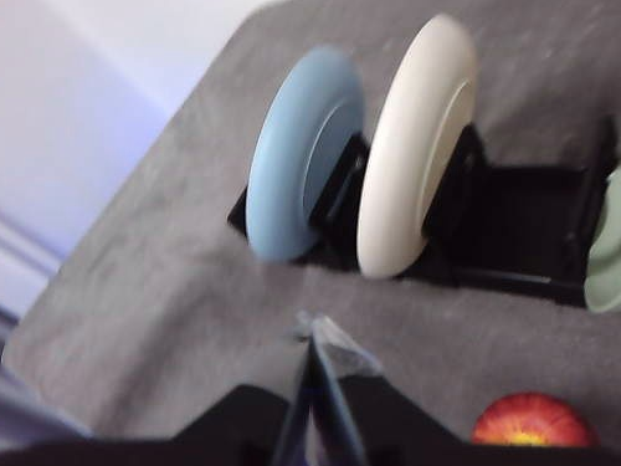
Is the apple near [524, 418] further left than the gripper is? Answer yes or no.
No
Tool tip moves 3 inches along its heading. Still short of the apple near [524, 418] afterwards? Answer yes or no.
Yes
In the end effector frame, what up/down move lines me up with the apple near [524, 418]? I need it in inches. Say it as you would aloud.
Down: five inches
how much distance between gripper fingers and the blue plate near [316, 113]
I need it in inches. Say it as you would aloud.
Twelve inches
